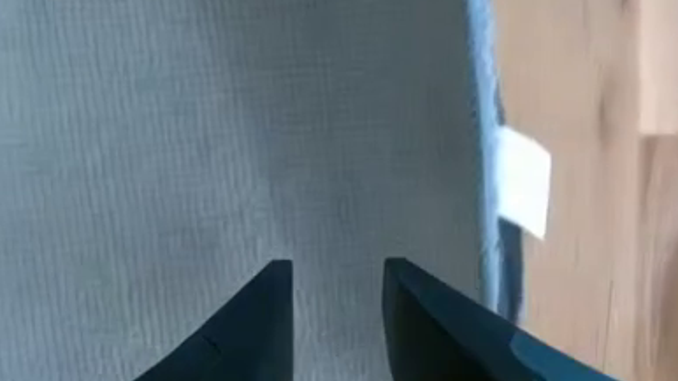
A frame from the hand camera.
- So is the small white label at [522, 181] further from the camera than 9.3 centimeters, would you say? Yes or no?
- yes
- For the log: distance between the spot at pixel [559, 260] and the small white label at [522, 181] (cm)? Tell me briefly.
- Best guess: 2.4 centimeters.
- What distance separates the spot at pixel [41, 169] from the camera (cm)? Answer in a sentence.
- The camera is 11.9 centimeters from the spot at pixel [41, 169].
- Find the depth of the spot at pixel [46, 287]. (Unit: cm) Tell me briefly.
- Close to 12.1 centimeters.
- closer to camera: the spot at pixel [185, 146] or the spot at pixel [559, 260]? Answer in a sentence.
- That's the spot at pixel [185, 146].
